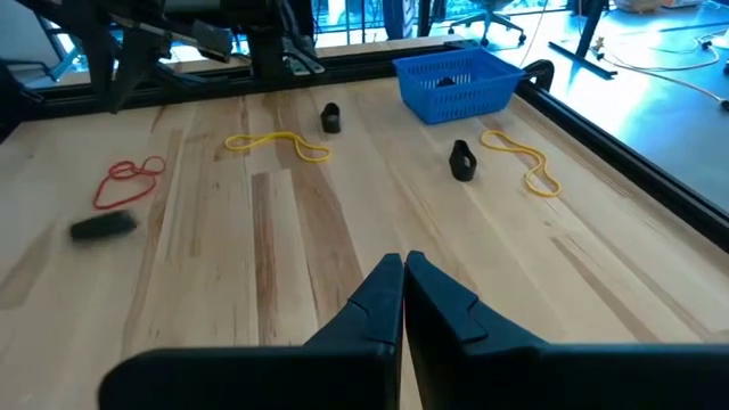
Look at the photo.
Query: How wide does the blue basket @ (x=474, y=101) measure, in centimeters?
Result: 16.6 centimeters
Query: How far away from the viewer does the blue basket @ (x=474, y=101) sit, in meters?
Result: 0.499 meters
